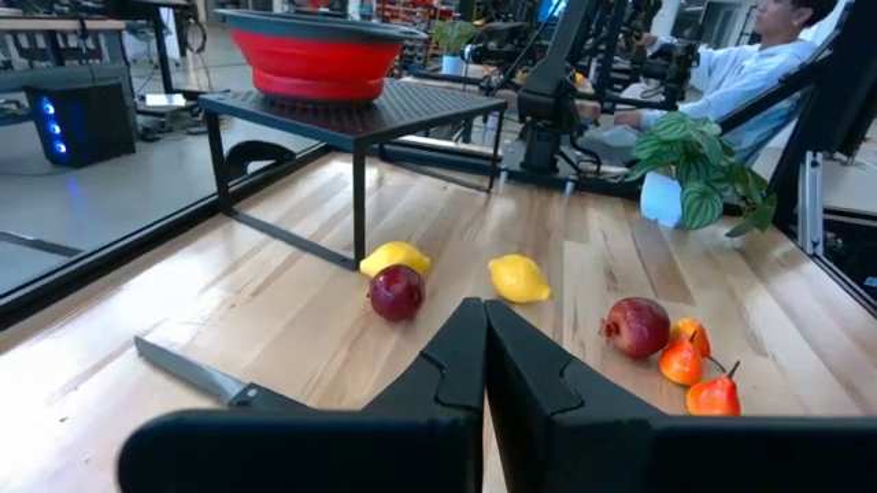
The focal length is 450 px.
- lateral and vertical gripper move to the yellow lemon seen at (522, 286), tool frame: right: 6.4 centimeters; down: 11.7 centimeters
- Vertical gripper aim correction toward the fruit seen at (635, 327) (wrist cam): down
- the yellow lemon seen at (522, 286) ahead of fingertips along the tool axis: 27.9 centimeters
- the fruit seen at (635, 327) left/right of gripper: right
